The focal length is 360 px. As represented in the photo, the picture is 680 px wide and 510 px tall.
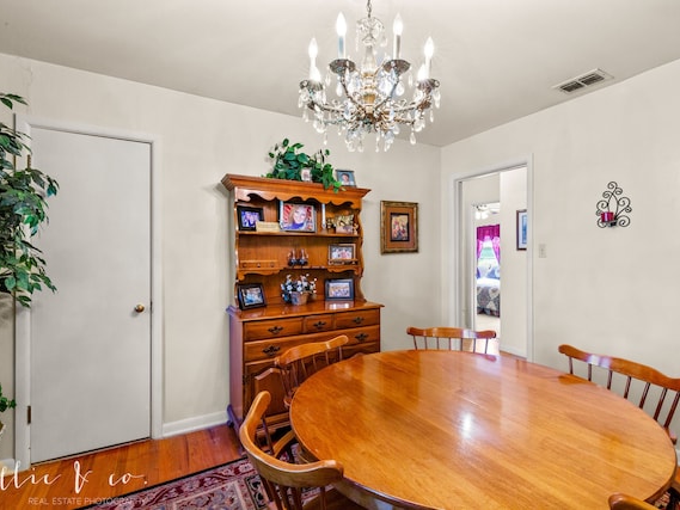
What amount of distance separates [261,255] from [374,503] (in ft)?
7.40

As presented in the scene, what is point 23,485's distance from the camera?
7.05 ft

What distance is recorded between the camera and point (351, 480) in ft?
3.06

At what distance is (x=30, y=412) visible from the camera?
91.9 inches

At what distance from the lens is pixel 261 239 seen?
117 inches

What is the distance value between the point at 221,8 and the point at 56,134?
1.45 metres

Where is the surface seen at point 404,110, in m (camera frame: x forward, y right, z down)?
(1.74, 0.32, -0.71)

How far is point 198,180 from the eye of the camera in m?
2.78

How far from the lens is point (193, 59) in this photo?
227 centimetres

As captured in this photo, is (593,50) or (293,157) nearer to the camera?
(593,50)

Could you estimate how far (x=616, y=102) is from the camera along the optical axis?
2415 mm

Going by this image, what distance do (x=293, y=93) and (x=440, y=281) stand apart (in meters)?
2.42

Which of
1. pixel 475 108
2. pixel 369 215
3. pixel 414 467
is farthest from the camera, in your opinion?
pixel 369 215

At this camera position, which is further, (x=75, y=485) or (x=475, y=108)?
(x=475, y=108)

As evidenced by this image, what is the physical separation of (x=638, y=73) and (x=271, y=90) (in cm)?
251

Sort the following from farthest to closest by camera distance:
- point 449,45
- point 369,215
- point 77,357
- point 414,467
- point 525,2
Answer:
point 369,215
point 77,357
point 449,45
point 525,2
point 414,467

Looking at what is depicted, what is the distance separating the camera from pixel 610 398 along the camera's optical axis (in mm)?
1386

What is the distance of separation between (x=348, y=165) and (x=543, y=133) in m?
1.68

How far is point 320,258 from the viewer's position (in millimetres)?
3201

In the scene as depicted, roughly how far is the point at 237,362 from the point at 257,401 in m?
1.44

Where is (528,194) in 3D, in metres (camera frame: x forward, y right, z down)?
(3.00, 1.63, -0.53)

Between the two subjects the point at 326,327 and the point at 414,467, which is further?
the point at 326,327

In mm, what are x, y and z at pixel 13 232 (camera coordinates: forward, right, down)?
(2018, -1765, -123)
